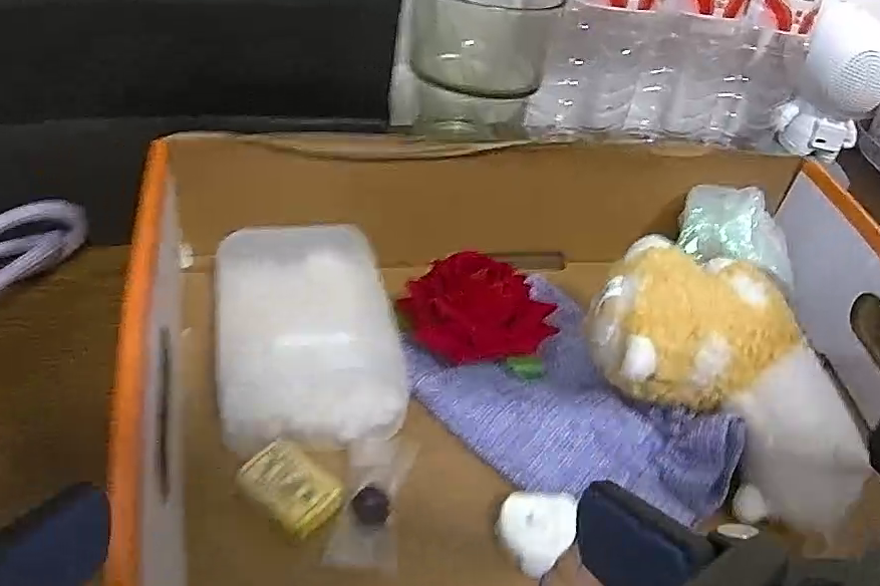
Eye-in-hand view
Viewed in portrait after a clockwise quarter-turn, does the white speaker lie toward the top or bottom? Return JSON.
Answer:
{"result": "bottom"}
So that the arms' paths don't cross, which object should the left-hand arm in the image handle, the bagged dark bead near (370, 506) or the white speaker? Return JSON.
Answer:
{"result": "the bagged dark bead"}
Trimming the picture strip by strip from its bottom, does the small yellow packet near (287, 484) survive longer than the yellow-and-white plush toy? Return JSON.
Answer:
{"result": "no"}
If a background remover erased everything farther away than the nearer of the small yellow packet near (287, 484) and the white speaker, would the small yellow packet near (287, 484) be erased? Return JSON.
Answer:
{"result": "no"}
Which side of the photo is the yellow-and-white plush toy not on, right or left? Return JSON.
Answer:
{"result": "left"}
